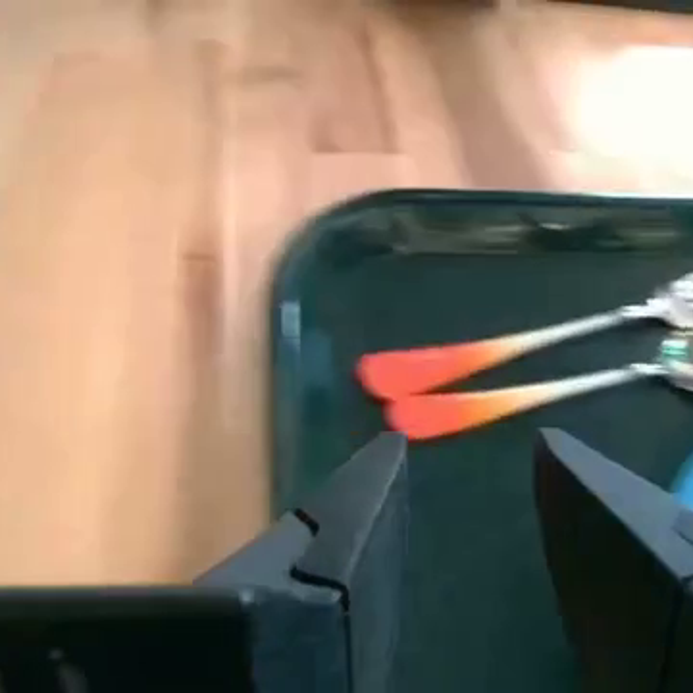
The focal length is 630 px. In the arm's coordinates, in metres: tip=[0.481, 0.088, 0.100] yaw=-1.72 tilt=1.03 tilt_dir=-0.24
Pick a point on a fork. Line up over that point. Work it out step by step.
Fork: pixel (563, 332)
Where the gripper would land: (402, 617)
Offset right in the picture ≈ 0.065 m
Offset up in the picture ≈ 0.118 m
Picture right, in the arm's axes = (cos(yaw), sin(yaw)) = (cos(-1.72), sin(-1.72)) = (-0.149, -0.989)
Picture up, in the arm's axes = (-sin(yaw), cos(yaw)) = (0.989, -0.149)
Move = offset right * picture right + offset up * picture up = 0.065 * (-0.149, -0.989) + 0.118 * (0.989, -0.149) = (0.107, -0.082) m
Target = tip + move = (0.481, 0.088) + (0.107, -0.082) = (0.588, 0.006) m
Distance to move = sqrt(0.107^2 + (-0.082)^2) = 0.135 m
Lined up to begin with (within 0.02 m)? 0.135 >= 0.02, so no
